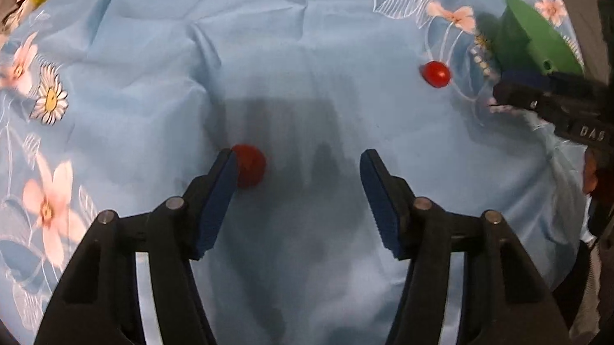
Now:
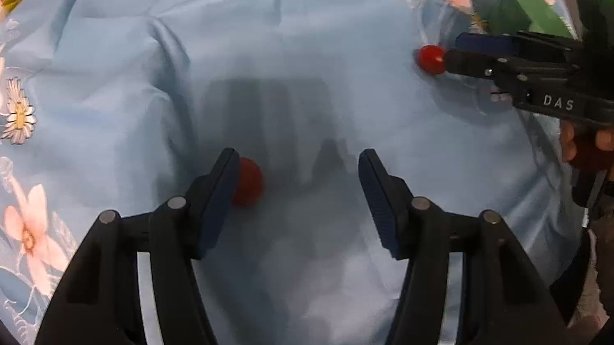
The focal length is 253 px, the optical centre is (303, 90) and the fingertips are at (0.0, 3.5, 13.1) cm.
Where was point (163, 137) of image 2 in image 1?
[199, 124]
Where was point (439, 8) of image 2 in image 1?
[445, 28]
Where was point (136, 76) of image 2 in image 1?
[174, 71]
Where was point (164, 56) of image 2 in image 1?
[201, 56]
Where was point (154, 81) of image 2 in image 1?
[192, 76]
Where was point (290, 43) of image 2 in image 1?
[312, 54]
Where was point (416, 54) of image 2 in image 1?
[422, 69]
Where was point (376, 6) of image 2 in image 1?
[388, 25]
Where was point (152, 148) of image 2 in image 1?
[188, 132]
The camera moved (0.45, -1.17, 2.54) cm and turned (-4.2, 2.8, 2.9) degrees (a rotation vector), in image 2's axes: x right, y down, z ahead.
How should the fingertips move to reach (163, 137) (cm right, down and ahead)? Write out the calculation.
Match in image 1: (199, 124)
Lens distortion: too large to triangulate
Depth ≈ 11.7 cm
Right of the camera ≈ -7.4 cm
Down from the camera ≈ 2.5 cm
Offset = (right, down, depth) - fingertips = (-7.4, 2.5, 11.7) - (0.0, 3.5, 13.1) = (-7.4, -1.0, -1.4) cm
Between the fingers? no
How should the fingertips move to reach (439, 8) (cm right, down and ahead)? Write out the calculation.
Match in image 1: (445, 28)
Lens distortion: too large to triangulate
Depth ≈ 22.8 cm
Right of the camera ≈ 14.3 cm
Down from the camera ≈ -8.7 cm
Offset = (right, down, depth) - fingertips = (14.3, -8.7, 22.8) - (0.0, 3.5, 13.1) = (14.3, -12.2, 9.7) cm
Between the fingers? no
